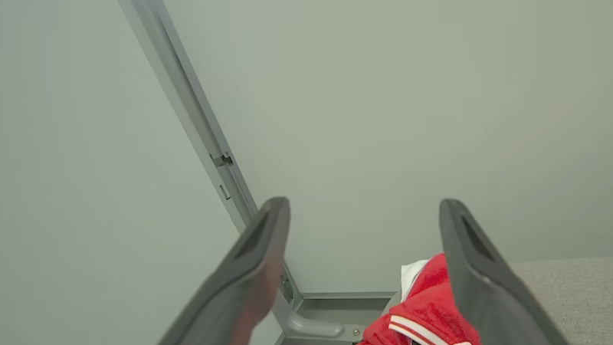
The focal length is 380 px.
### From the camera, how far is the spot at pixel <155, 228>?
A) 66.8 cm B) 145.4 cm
A

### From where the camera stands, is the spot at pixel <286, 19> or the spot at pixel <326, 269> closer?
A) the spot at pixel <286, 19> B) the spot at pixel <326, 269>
A

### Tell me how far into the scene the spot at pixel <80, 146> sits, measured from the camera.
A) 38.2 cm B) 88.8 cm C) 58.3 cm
C

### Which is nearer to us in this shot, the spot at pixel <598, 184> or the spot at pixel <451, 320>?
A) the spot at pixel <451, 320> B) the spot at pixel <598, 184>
A

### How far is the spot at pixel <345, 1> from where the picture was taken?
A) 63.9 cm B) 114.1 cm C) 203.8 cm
A

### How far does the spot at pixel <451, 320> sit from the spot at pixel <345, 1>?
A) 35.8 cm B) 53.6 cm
B

